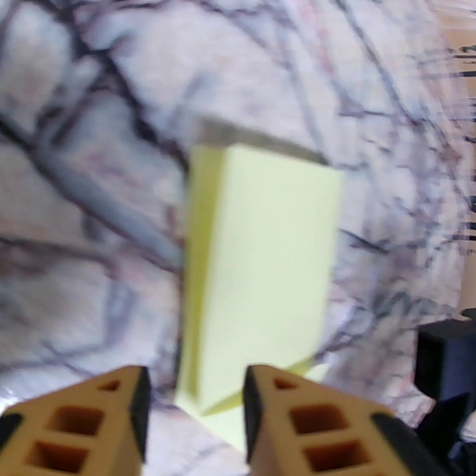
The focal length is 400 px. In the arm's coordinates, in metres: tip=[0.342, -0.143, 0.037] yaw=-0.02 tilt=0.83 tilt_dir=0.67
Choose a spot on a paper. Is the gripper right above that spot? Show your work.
Paper: at (263, 211)
Where the gripper would land: (111, 333)
Offset right in the picture: about 0.068 m
Offset up in the picture: about 0.036 m
Picture right, in the arm's axes = (cos(yaw), sin(yaw)) = (cos(-0.02), sin(-0.02)) = (1.000, -0.020)
Picture up, in the arm's axes = (-sin(yaw), cos(yaw)) = (0.020, 1.000)
Move = offset right * picture right + offset up * picture up = 0.068 * (1.000, -0.020) + 0.036 * (0.020, 1.000) = (0.069, 0.035) m
Target = tip + move = (0.342, -0.143) + (0.069, 0.035) = (0.411, -0.108) m
Length of the move = sqrt(0.069^2 + 0.035^2) = 0.077 m
Lined up (within 0.02 m)? 0.077 >= 0.02, so no
